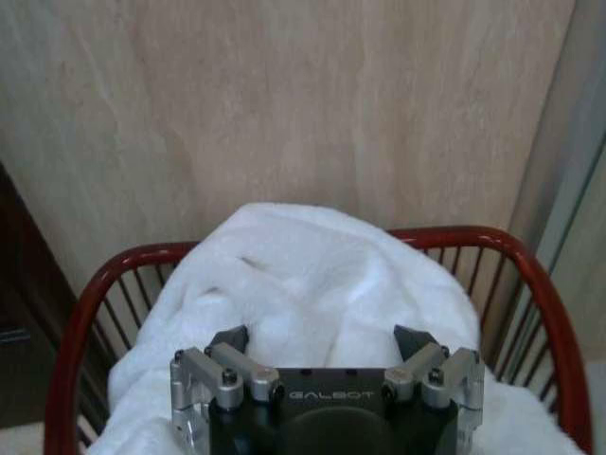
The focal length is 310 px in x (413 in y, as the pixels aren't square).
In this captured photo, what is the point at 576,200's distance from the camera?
27.9 centimetres

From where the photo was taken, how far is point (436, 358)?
0.470 feet

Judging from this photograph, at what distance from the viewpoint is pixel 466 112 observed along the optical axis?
0.913 feet

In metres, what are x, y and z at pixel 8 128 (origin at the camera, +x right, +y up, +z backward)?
(-0.247, 0.062, -0.253)

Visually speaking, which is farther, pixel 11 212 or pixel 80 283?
pixel 80 283

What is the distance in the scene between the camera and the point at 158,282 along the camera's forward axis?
323 mm

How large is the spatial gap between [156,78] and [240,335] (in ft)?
0.57

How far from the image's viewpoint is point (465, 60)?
10.17 inches

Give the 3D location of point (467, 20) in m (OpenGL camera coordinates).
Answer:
(0.129, 0.125, -0.245)

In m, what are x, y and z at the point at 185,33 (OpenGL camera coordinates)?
(-0.093, 0.112, -0.233)

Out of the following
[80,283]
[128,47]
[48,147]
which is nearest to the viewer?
[128,47]

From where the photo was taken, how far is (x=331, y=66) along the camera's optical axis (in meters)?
0.25

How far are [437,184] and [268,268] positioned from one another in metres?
0.19

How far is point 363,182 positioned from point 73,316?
0.28 m

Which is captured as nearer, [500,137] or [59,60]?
[59,60]

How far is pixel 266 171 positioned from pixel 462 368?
0.674ft

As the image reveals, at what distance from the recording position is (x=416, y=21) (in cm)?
24.2

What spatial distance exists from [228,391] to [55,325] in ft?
1.03

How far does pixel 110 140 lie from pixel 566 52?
39.2cm

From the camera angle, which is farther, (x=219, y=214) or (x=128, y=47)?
(x=219, y=214)

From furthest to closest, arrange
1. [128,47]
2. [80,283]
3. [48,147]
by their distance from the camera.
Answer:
[80,283]
[48,147]
[128,47]

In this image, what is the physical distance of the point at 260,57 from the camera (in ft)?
0.80

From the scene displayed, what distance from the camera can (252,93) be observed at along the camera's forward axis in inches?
10.07
